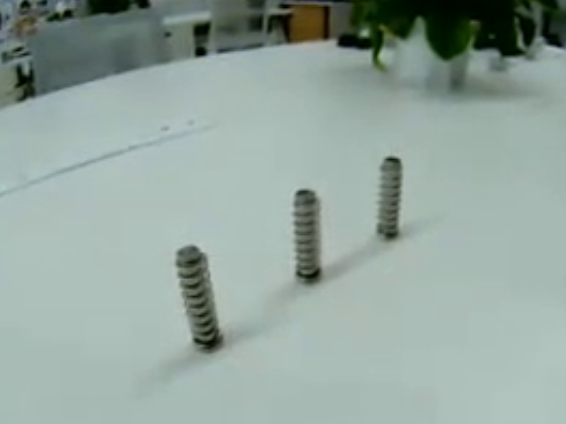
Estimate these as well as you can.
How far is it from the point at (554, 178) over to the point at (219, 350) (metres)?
Close to 0.376m.
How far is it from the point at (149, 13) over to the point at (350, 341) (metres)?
Close to 1.427m.
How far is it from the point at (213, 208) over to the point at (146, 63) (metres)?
Close to 1.167m.
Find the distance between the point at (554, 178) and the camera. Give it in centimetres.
Depth: 41.0cm.
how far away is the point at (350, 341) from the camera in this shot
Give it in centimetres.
Roughly 23.3cm.
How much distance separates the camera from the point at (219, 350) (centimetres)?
I'd say 23.4cm.
